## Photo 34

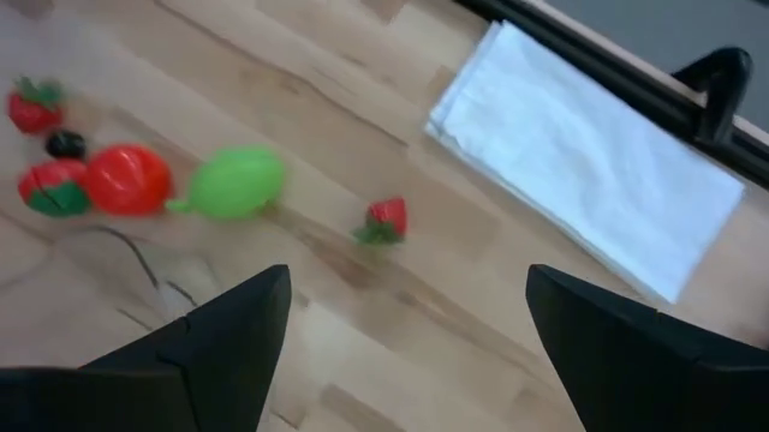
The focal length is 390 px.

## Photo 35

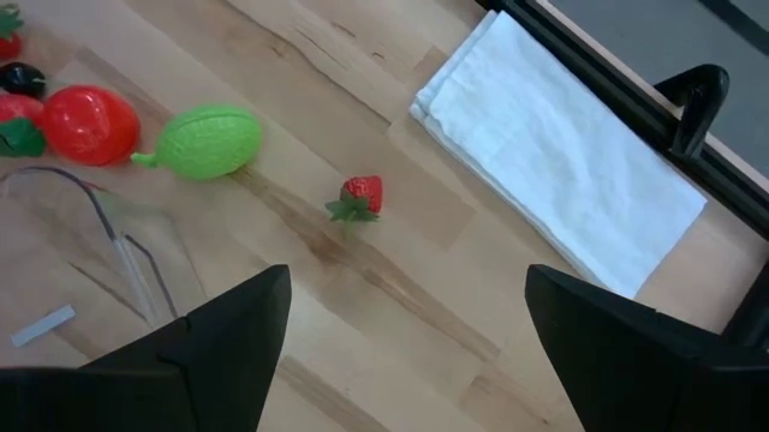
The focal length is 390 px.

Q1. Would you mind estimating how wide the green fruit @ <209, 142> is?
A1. 4.7 cm.

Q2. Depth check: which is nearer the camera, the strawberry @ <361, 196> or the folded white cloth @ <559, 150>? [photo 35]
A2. The strawberry.

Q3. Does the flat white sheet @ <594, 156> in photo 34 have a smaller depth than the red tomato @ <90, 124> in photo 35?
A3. No.

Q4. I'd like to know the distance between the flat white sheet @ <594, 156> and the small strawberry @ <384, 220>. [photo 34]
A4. 17.8 cm.

